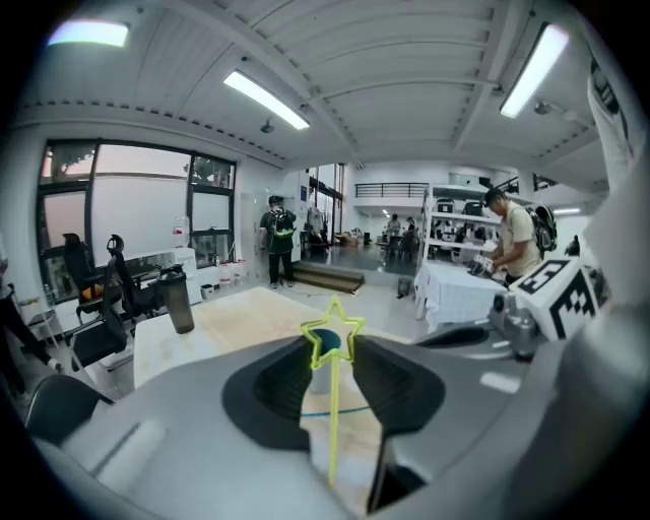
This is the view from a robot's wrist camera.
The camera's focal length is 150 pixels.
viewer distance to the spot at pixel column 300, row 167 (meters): 3.263
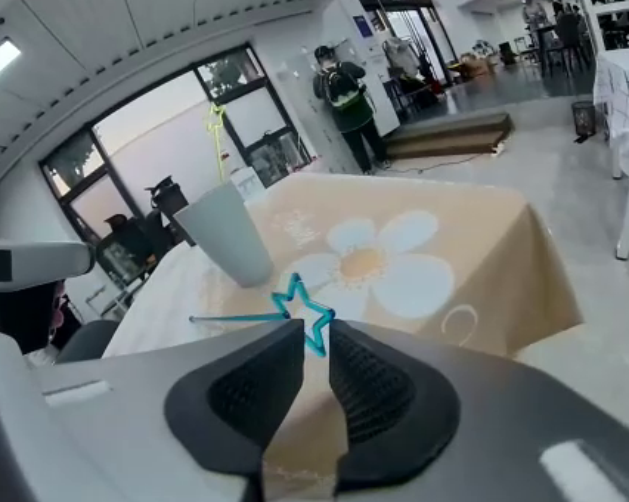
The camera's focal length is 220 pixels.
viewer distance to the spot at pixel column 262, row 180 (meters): 3.253
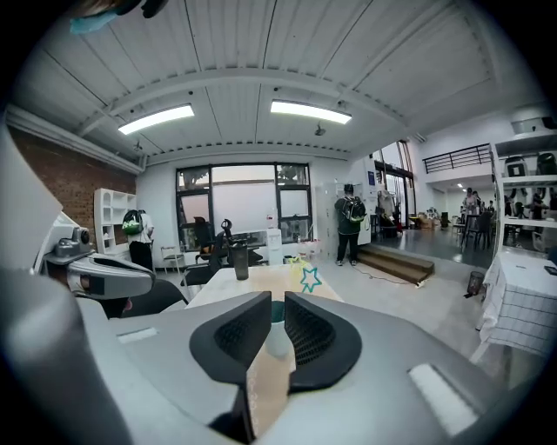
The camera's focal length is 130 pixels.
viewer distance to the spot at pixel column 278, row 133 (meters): 2.434
